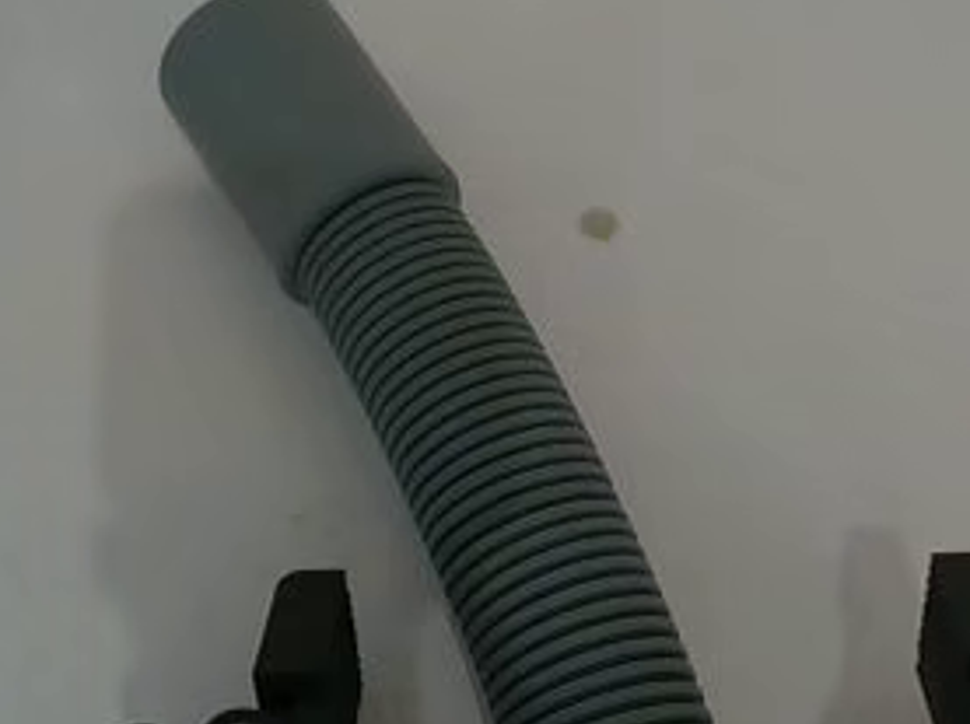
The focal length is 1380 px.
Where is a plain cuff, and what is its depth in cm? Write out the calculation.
Location: (278, 89)
Opposite edges: (216, 173), (373, 63)
Apparent span = sqrt((373 - 216)^2 + (173 - 63)^2) = 192 px
Actual span: about 2.6 cm
Distance from the camera = focal length * actual span / apparent span = 1380 * 2.6 / 192 = 18.7 cm
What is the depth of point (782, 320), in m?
0.193
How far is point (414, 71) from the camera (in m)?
0.209
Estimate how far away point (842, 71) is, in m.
0.213
